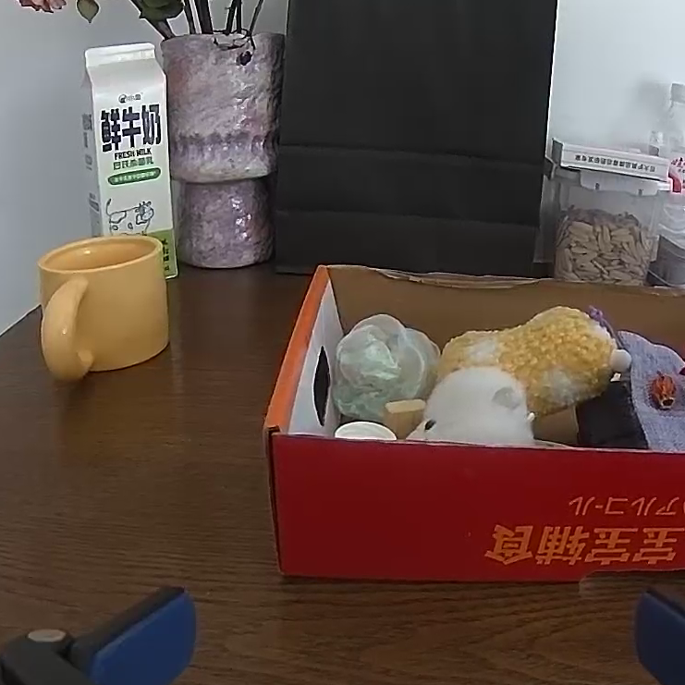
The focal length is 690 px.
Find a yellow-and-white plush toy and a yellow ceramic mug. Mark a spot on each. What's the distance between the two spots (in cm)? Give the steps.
Yellow-and-white plush toy: at (561, 354), depth ≈ 35.5 cm
Yellow ceramic mug: at (104, 304), depth ≈ 42.9 cm
Gap in the image plane ≈ 29.0 cm
Depth gap = 42.9 - 35.5 = 7.4 cm
Total distance = √(gap in the image plane² + depth gap²) = √(29.0² + 7.4²) = 29.9 cm
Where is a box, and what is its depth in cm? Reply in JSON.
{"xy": [356, 508], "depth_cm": 26.5}
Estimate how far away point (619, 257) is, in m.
0.646
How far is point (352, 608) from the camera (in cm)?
27.5
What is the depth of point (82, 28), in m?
0.636
